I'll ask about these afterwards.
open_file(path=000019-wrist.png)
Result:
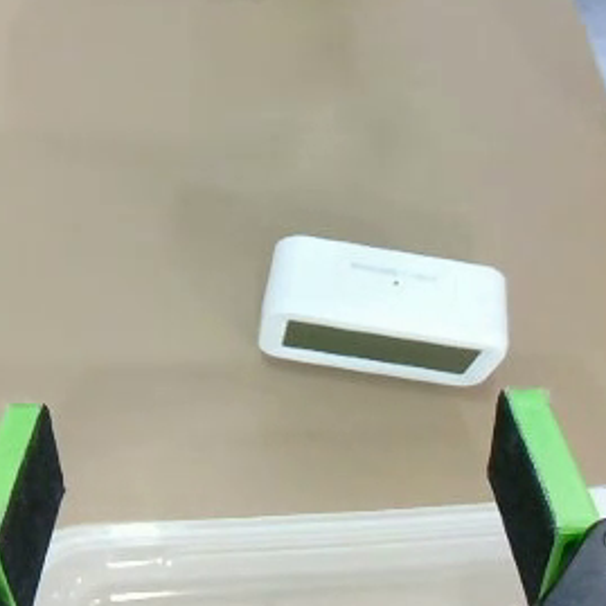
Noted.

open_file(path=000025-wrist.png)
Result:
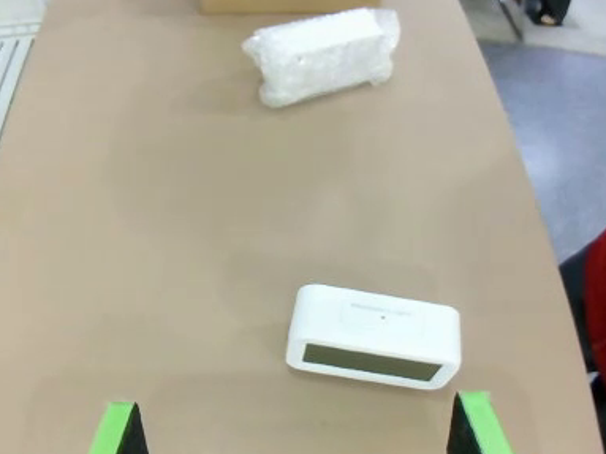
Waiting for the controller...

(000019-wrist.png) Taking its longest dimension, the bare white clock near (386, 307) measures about 0.134 metres.
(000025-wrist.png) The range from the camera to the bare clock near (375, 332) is 0.430 metres.
